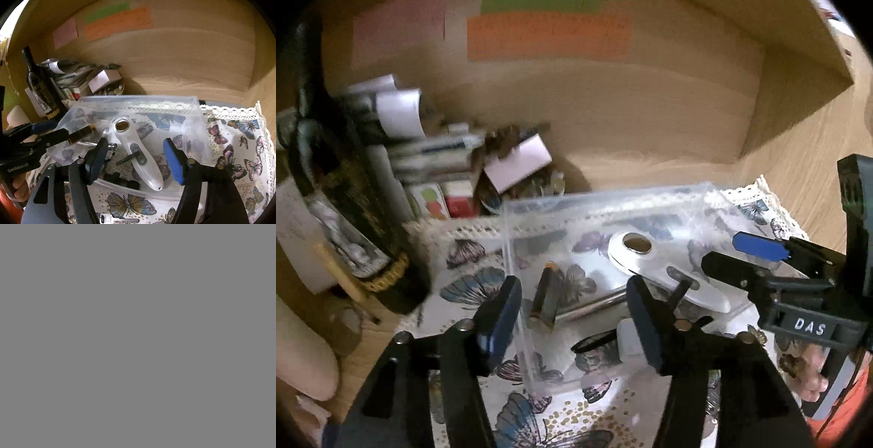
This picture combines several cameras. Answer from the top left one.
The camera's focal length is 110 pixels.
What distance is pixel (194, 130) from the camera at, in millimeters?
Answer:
198
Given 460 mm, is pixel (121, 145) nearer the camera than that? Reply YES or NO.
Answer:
YES.
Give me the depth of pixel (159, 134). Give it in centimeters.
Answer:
21.1
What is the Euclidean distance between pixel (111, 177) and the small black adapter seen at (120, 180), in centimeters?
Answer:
1.8
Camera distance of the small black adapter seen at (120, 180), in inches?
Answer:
5.6
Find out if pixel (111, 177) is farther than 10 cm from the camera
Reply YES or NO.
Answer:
YES.
